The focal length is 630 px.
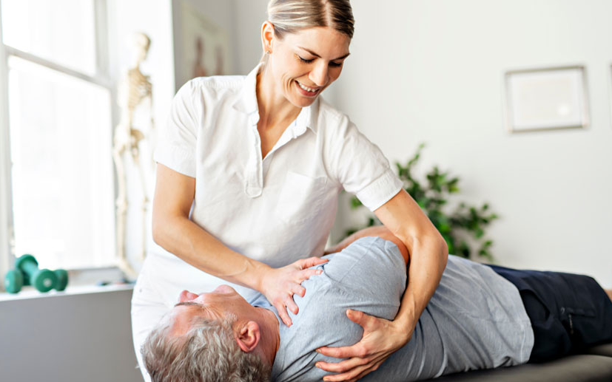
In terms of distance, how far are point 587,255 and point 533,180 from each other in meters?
0.60

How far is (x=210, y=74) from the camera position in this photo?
3.64 m

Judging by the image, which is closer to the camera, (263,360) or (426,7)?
(263,360)

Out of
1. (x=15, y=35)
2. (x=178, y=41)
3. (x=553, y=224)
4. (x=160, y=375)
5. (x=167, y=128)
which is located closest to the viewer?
(x=160, y=375)

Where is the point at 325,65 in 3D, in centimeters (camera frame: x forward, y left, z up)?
(133, -4, 27)

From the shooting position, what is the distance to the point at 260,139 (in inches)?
60.1

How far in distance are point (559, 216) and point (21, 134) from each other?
129 inches

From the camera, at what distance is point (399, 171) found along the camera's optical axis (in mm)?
4131

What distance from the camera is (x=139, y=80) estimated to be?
276 centimetres

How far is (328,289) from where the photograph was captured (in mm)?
1259

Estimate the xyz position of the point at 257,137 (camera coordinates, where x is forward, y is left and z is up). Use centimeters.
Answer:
(152, 12, 13)

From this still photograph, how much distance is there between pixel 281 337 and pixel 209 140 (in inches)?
20.4

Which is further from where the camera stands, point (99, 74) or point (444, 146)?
point (444, 146)

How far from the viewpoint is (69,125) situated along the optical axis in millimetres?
3075

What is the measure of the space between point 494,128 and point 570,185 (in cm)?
62

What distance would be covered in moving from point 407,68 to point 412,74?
57 millimetres

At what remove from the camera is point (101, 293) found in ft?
8.07

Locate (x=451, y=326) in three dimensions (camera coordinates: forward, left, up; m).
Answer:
(1.47, -0.34, -0.32)

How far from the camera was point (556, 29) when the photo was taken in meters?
4.21

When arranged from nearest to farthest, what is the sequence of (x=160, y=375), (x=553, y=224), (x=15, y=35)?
(x=160, y=375)
(x=15, y=35)
(x=553, y=224)

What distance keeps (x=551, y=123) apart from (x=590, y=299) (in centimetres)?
268

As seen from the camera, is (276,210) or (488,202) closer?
(276,210)

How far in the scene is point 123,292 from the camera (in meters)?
2.59
